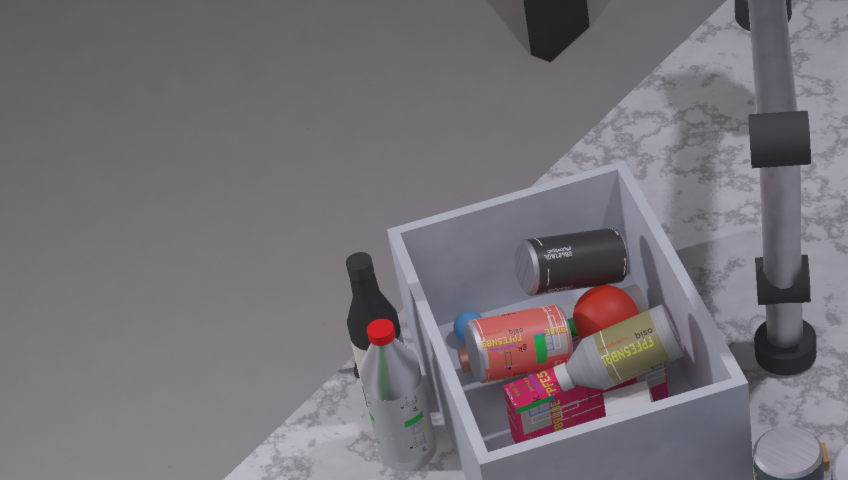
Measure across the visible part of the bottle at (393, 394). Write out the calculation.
Real span ≈ 6.7 cm
Opposite edges: (366, 401), (423, 387)
Span in pixels = √((423 − 366)² + (401 − 387)²) = 59 px
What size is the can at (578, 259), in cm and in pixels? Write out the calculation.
Real span ≈ 13.4 cm
Opposite edges: (515, 269), (628, 253)
Span in pixels = √((628 − 515)² + (269 − 253)²) = 114 px
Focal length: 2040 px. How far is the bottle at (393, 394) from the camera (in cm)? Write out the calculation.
Distance from the camera = focal length × real span / span in pixels = 2040 × 6.7 / 59 = 231.7 cm
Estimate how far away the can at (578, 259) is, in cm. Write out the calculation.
Distance from the camera = focal length × real span / span in pixels = 2040 × 13.4 / 114 = 239.8 cm
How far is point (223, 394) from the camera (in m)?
3.457
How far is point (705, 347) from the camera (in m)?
2.266
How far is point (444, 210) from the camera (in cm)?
372.0
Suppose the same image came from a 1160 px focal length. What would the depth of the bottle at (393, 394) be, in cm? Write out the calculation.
Distance from the camera = focal length × real span / span in pixels = 1160 × 6.7 / 59 = 131.7 cm
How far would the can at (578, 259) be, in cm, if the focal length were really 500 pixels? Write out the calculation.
Distance from the camera = focal length × real span / span in pixels = 500 × 13.4 / 114 = 58.8 cm
